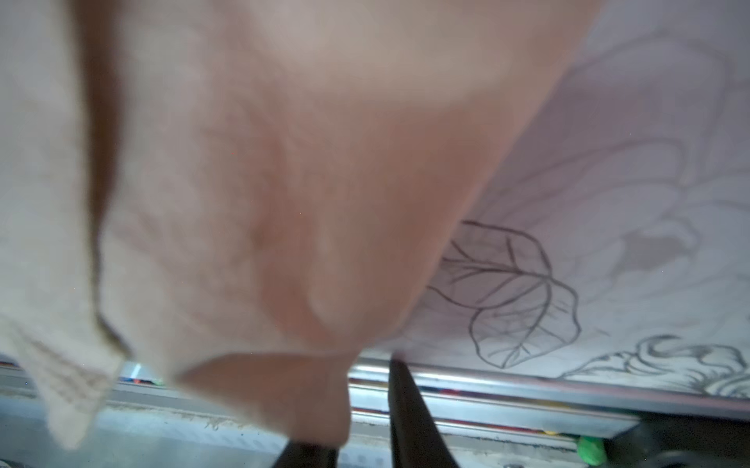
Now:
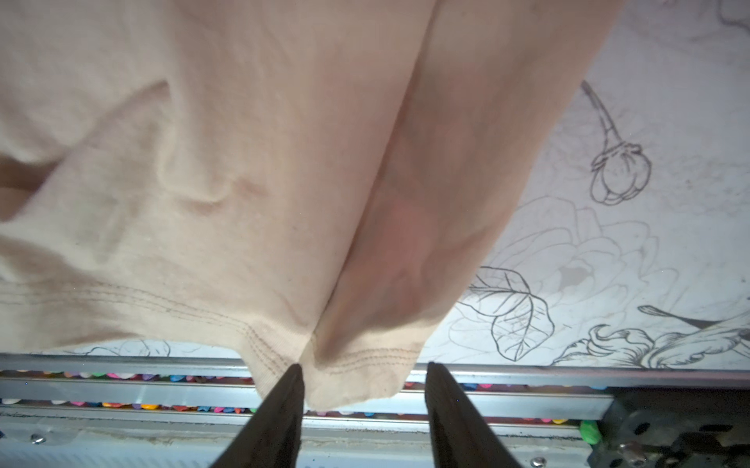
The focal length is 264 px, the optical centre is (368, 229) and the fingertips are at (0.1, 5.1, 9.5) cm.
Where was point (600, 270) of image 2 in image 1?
[713, 245]
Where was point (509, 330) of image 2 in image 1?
[500, 330]
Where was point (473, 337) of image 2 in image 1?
[438, 334]
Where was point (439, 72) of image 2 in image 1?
out of view
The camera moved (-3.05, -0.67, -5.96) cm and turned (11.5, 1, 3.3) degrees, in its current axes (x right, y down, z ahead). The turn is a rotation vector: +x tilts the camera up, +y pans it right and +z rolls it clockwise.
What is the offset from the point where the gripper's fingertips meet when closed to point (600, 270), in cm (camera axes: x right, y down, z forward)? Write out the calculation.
Same point in image 1: (713, 245)
Lens distortion: small
With the camera's turn undone = (713, 245) rotated by (-11.5, -1, -3.3) degrees = (711, 278)
Disparity in x = 711 - 600 = 111 px
Pixels from centre = 711 - 368 = 343 px
Depth = (focal length · move right - pixels from centre · move ahead) / disparity = (264 · (-3.05) - 343 · (-5.96)) / 111 = (-805.2 - (-2044.28)) / 111 = 1239.08 / 111 = 11.2 cm
Right of the camera ≈ 9.9 cm
Down from the camera ≈ 1.6 cm
Offset = (right, down, depth) - fingertips = (9.9, 1.6, 11.2) - (0.1, 5.1, 9.5) = (9.8, -3.5, 1.7) cm
Would closing now pinch that exact spot? no
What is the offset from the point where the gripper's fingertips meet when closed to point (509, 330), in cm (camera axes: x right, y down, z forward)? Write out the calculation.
Same point in image 1: (500, 330)
Lens distortion: small
With the camera's turn undone = (500, 330) rotated by (-11.5, -1, -3.3) degrees = (515, 387)
Disparity in y = 387 - 330 = 57 px
Pixels from centre = 387 - 229 = 158 px
Depth = (focal length · move down - pixels from centre · move ahead) / disparity = (264 · (-0.67) - 158 · (-5.96)) / 57 = (-176.88 - (-941.68)) / 57 = 764.8 / 57 = 13.4 cm
Right of the camera ≈ 7.2 cm
Down from the camera ≈ 4.8 cm
Offset = (right, down, depth) - fingertips = (7.2, 4.8, 13.4) - (0.1, 5.1, 9.5) = (7.1, -0.3, 3.9) cm
Would closing now pinch that exact spot? no
